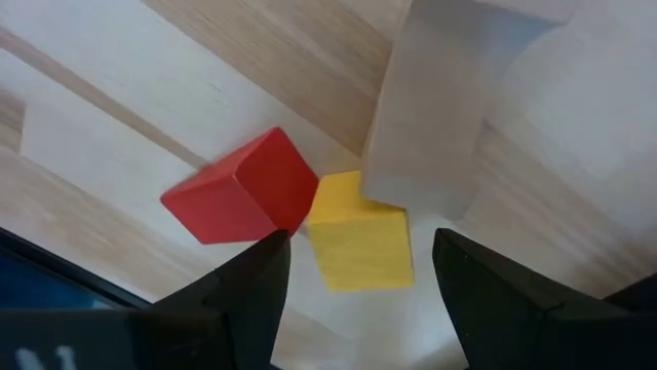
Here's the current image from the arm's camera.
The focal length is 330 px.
> How far does the pale wooden block at pixel x=436, y=113 lie from the point of view of this shot in centimeters?
About 8.9 cm from the camera.
> Between the red cube at pixel x=241, y=187 and the pale wooden block at pixel x=436, y=113, how far is it in centimeters?
~6.0 cm
> The red cube at pixel x=241, y=187 — depth in centimeters?
It's 10.0 cm away.
